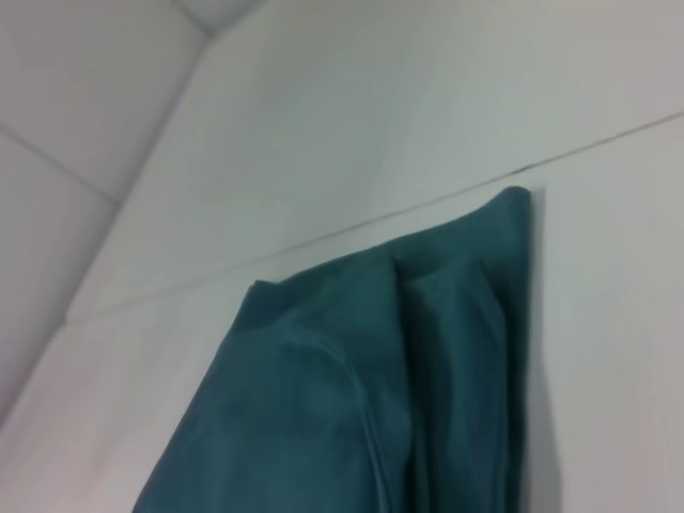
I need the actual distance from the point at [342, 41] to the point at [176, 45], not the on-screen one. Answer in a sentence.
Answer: The 3D distance between the point at [342, 41] and the point at [176, 45] comes to 20.6 inches.
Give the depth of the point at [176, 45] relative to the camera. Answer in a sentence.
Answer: Relative to the camera, the point at [176, 45] sits at a depth of 46.4 inches.
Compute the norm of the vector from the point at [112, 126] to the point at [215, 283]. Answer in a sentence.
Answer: The point at [112, 126] and the point at [215, 283] are 21.6 inches apart.
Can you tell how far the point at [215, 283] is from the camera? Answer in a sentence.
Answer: Measured from the camera, the point at [215, 283] is 25.3 inches away.
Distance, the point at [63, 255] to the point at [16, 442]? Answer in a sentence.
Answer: The vector from the point at [63, 255] to the point at [16, 442] has a length of 12.1 inches.
